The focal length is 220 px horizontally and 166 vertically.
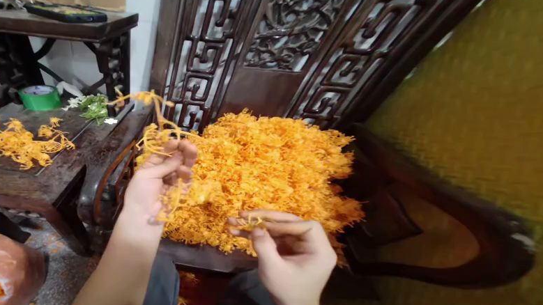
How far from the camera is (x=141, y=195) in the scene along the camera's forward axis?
21.4cm

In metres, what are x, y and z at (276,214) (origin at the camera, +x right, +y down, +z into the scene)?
(0.009, 0.092, 0.280)

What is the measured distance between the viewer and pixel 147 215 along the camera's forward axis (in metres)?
0.214

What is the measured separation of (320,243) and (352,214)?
0.406 m

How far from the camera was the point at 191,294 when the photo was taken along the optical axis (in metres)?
0.471

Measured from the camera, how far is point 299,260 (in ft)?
0.804

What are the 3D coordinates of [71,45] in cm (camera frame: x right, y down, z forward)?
(-51.2, -42.0, 51.7)

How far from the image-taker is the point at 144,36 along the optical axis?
0.577 m

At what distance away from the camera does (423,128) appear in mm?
737

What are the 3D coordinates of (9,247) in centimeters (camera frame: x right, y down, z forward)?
(-58.7, 29.5, 27.9)

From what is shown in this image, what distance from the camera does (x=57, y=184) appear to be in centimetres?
26.4

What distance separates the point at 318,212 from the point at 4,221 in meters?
0.850

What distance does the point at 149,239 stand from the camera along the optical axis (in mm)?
215

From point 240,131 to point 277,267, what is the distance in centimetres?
38.8

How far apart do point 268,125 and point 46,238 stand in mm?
869

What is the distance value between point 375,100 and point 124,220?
0.736 metres

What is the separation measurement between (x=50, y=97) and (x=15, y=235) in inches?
23.11

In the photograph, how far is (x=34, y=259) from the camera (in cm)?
34.8
